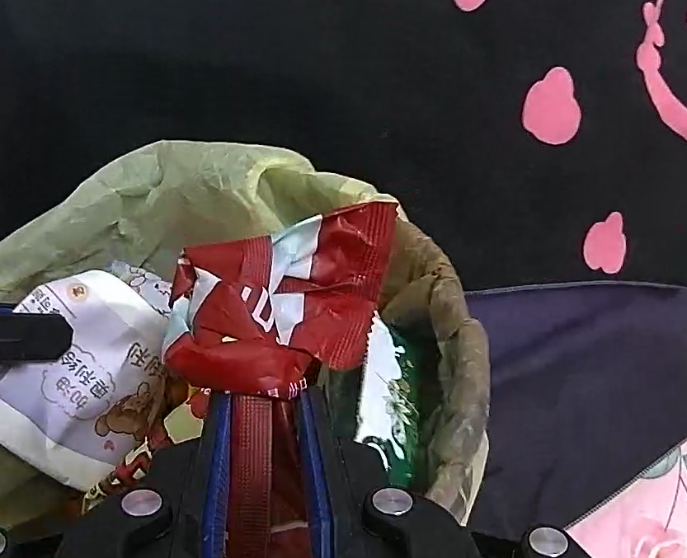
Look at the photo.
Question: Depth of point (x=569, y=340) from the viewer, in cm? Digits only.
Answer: 50.9

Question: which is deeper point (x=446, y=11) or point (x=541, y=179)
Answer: point (x=541, y=179)

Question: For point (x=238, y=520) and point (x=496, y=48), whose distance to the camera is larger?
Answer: point (x=496, y=48)

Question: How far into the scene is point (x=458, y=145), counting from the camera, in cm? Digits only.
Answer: 33.7

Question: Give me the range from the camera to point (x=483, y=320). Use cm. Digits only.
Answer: 45.5

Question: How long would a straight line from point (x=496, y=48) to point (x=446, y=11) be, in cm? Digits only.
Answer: 5.0

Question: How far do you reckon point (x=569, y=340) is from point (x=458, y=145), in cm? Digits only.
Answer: 28.4

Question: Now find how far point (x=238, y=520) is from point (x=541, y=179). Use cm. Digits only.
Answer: 37.7

